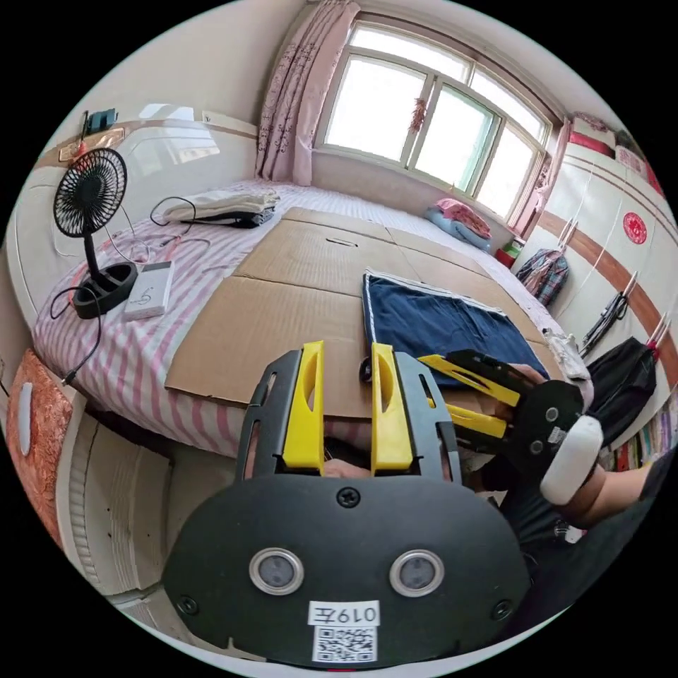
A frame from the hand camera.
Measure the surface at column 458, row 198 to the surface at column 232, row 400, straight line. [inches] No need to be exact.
roughly 155 in
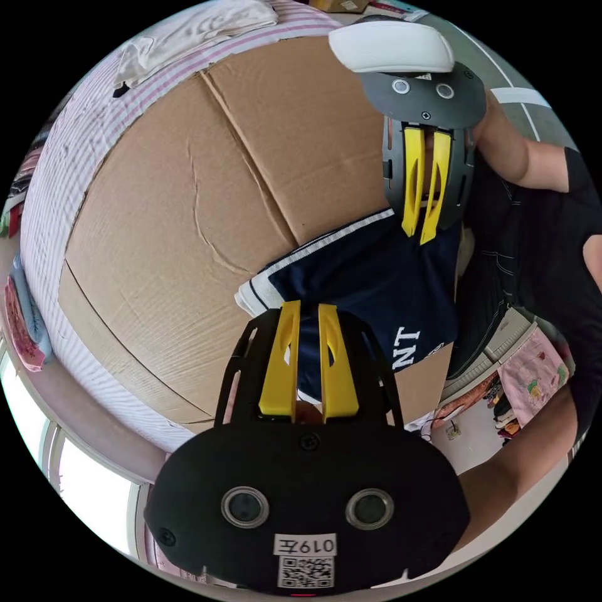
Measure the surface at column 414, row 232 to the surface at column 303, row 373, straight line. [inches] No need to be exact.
roughly 14 in
